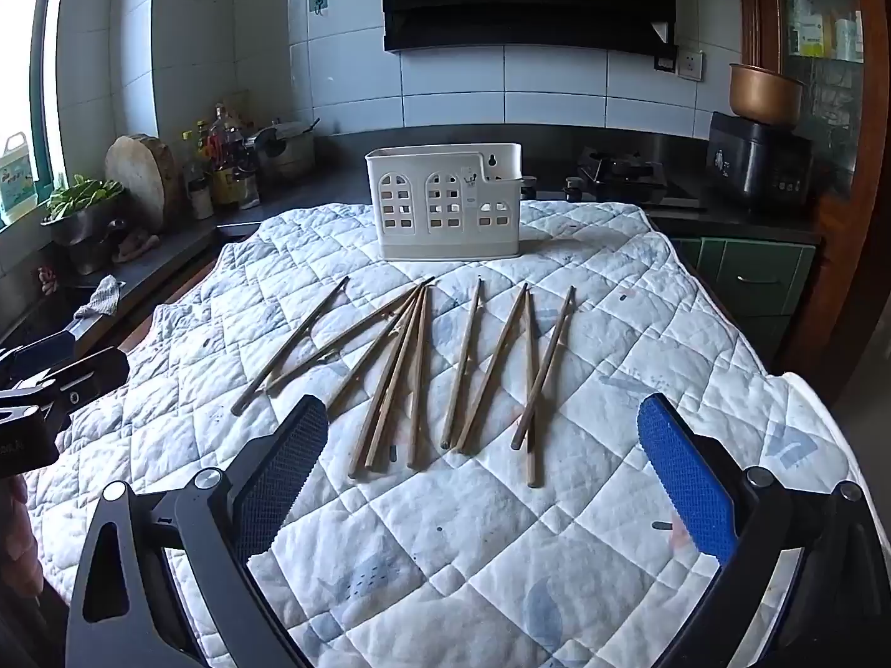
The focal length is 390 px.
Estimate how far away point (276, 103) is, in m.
1.14
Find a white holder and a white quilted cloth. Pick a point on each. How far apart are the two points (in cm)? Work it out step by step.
White holder: at (444, 202), depth ~ 47.7 cm
White quilted cloth: at (444, 568), depth ~ 17.7 cm
Offset across the image ~ 27.1 cm
Depth offset = 47.7 - 17.7 = 30.0 cm
Distance = sqrt(offset across the image**2 + depth offset**2) = sqrt(27.1**2 + 30.0**2) = 40.4 cm
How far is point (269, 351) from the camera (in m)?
0.35
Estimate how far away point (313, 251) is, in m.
0.56
